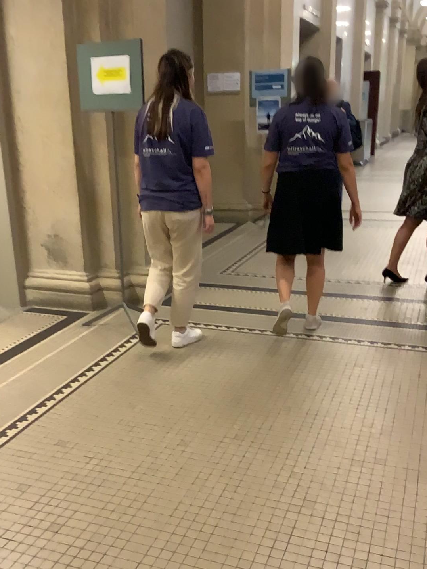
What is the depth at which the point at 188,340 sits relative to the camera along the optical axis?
4.04 metres

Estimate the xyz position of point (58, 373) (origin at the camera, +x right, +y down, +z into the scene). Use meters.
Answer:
(-0.89, 0.51, 3.60)

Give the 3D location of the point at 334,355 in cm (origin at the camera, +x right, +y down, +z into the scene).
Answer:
(73, 43, 382)

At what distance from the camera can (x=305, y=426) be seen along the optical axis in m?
2.97

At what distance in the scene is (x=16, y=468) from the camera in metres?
2.62

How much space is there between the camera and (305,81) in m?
3.80

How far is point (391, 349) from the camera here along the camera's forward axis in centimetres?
392

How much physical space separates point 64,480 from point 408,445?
58.9 inches

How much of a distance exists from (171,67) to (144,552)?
2537 mm

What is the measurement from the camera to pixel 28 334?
4.23 meters

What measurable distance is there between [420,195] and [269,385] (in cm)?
228

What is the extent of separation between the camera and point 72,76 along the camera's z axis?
4377 mm

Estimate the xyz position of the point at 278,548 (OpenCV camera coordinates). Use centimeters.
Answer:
(22, 90, 212)

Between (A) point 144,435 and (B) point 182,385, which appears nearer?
(A) point 144,435

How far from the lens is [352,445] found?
2797mm

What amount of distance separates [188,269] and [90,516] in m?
1.81

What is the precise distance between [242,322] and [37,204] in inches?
70.2

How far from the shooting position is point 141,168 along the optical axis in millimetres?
3635

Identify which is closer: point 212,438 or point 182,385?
point 212,438

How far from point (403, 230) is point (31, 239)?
2.82m
